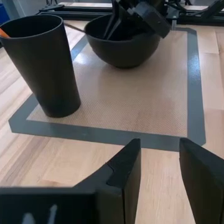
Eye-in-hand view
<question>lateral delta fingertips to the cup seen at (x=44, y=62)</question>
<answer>Left by 13.1 centimetres</answer>
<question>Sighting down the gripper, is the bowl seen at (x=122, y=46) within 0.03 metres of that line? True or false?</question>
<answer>False</answer>
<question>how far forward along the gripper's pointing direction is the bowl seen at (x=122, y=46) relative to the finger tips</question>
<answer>26.4 centimetres</answer>
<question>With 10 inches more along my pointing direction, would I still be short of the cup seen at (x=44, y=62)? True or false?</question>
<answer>False</answer>
